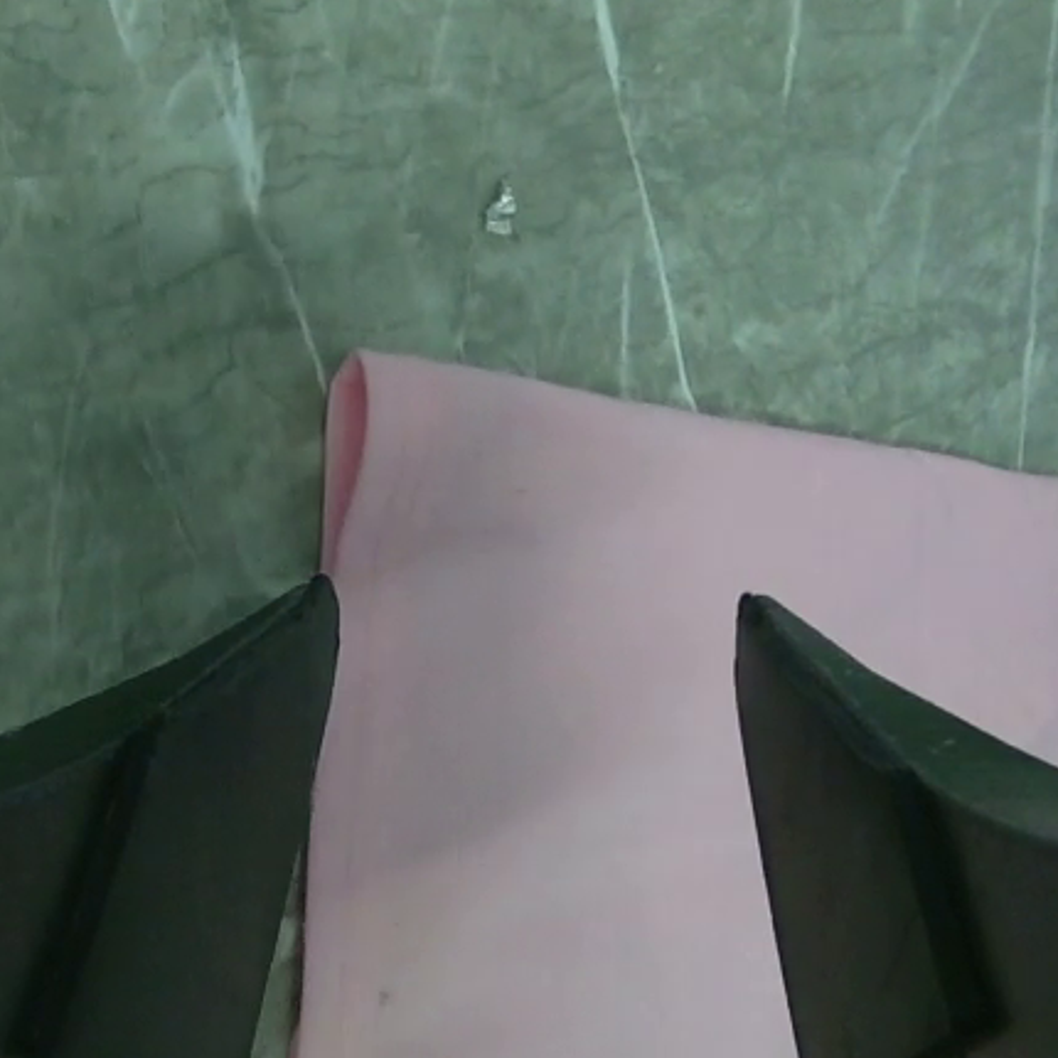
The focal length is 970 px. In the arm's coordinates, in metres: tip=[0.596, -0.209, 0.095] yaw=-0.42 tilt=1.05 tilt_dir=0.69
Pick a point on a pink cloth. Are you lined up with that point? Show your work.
Pink cloth: at (540, 896)
Where the gripper would land if it went straight down: (344, 580)
Gap right in the image ≈ 0.055 m
Gap up in the image ≈ -0.082 m
Image right, in the arm's axes = (cos(yaw), sin(yaw)) = (cos(-0.42), sin(-0.42)) = (0.913, -0.408)
Image up, in the arm's axes = (-sin(yaw), cos(yaw)) = (0.408, 0.913)
Move = gap right × image right + gap up × image up = 0.055 × (0.913, -0.408) + (-0.082) × (0.408, 0.913) = (0.017, -0.097) m
Target = tip + move = (0.596, -0.209) + (0.017, -0.097) = (0.613, -0.306) m
Length of the move = √(0.017² + (-0.097)²) = 0.098 m
Lined up (within 0.02 m)? 0.098 ≥ 0.02, so no
